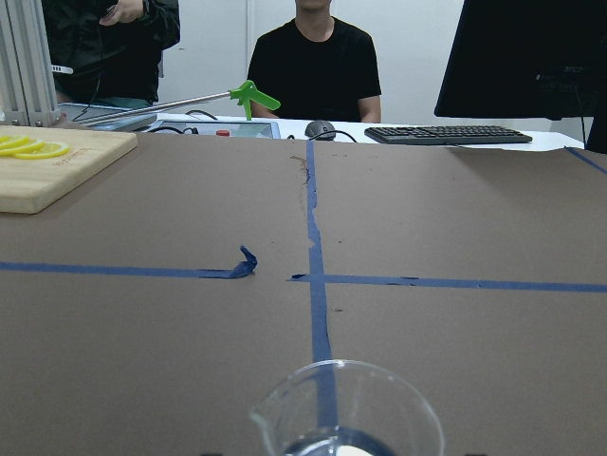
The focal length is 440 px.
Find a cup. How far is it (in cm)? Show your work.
Location: (336, 408)
Endpoints: (254, 407), (431, 407)
Span in pixels = 431 - 254 = 177 px
Physical span ≈ 8.3 cm
Depth = focal length × physical span / span in pixels = 440 × 8.3 / 177 = 20.6 cm
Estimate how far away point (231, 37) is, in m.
2.370
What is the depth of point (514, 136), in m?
1.198
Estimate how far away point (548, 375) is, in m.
0.231
